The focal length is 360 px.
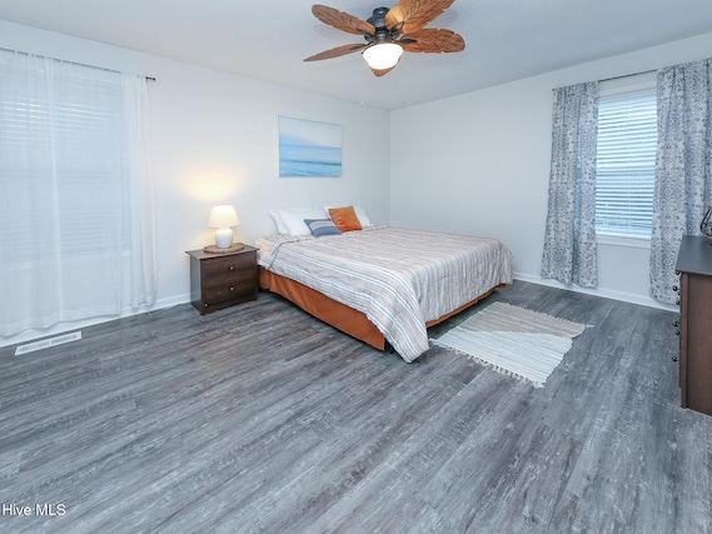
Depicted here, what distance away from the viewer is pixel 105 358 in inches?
103

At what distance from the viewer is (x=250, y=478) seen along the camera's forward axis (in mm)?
1558

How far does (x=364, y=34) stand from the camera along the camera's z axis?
2.37 metres

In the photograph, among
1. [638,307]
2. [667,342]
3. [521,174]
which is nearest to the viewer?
[667,342]

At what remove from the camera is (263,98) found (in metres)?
4.24

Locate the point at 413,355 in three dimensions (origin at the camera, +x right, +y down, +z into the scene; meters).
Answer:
(0.41, 0.63, 2.52)

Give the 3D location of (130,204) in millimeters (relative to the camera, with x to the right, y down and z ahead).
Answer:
(-2122, -590, 3319)

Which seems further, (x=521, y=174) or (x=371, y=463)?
(x=521, y=174)

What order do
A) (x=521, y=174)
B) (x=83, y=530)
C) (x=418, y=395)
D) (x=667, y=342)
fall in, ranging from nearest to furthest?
(x=83, y=530) → (x=418, y=395) → (x=667, y=342) → (x=521, y=174)

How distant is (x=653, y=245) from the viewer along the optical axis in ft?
11.5

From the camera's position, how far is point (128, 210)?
10.9 ft

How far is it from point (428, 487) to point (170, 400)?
60.7 inches

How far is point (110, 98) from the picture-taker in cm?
311

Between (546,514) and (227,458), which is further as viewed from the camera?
(227,458)

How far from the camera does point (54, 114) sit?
284cm

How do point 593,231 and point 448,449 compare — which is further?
point 593,231

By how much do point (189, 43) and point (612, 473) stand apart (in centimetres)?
412

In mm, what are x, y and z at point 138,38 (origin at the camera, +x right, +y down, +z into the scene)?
(-1835, -1930, 2970)

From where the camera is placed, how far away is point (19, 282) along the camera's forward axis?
2.82 m

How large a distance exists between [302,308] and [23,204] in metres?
2.41

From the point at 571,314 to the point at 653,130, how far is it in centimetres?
195

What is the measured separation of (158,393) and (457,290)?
7.94ft

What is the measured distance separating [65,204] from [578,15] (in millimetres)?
4346
